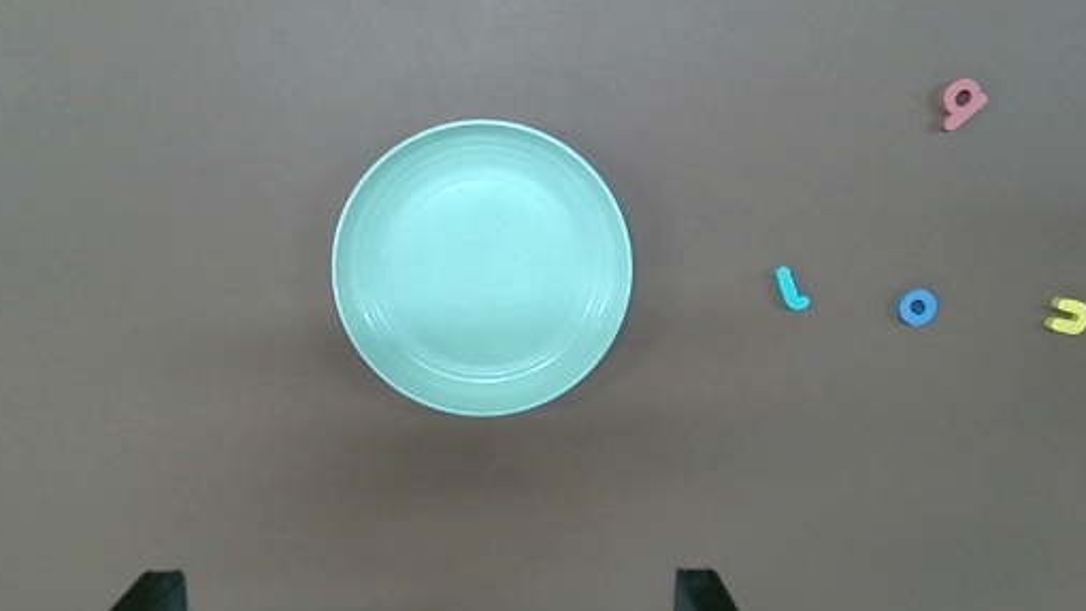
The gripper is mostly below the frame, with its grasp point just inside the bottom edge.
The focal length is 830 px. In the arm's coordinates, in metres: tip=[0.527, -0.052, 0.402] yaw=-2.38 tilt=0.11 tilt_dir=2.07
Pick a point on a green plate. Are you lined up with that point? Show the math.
Green plate: at (482, 250)
Where the gripper would land: (487, 251)
Error right in the image ≈ -0.004 m
Error up in the image ≈ 0.001 m
Image right, in the arm's axes = (cos(yaw), sin(yaw)) = (cos(-2.38), sin(-2.38)) = (-0.724, -0.690)
Image up, in the arm's axes = (-sin(yaw), cos(yaw)) = (0.690, -0.724)
Move = error right × image right + error up × image up = -0.004 × (-0.724, -0.690) + 0.001 × (0.690, -0.724) = (0.004, 0.002) m
New position = tip + move = (0.527, -0.052) + (0.004, 0.002) = (0.531, -0.050) m
Length of the move = √(0.004² + 0.002²) = 0.004 m
Lined up (within 0.02 m)? 0.004 < 0.02, so yes
